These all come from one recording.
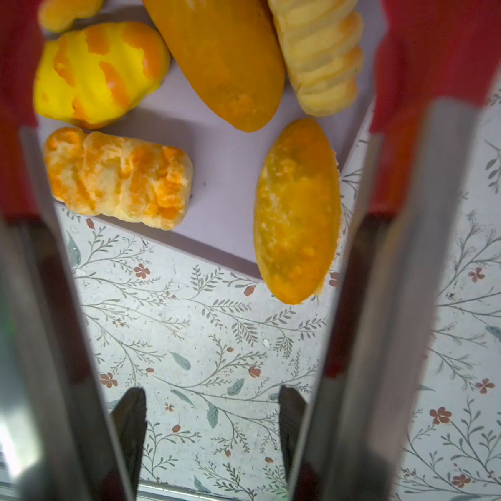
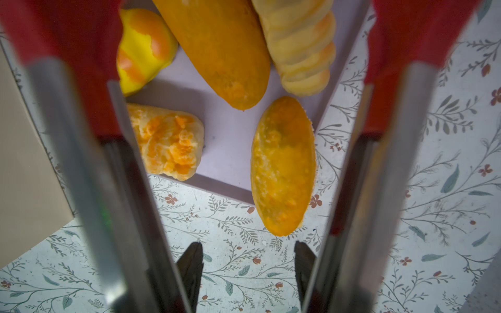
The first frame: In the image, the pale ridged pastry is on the left.
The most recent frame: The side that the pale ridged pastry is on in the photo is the left.
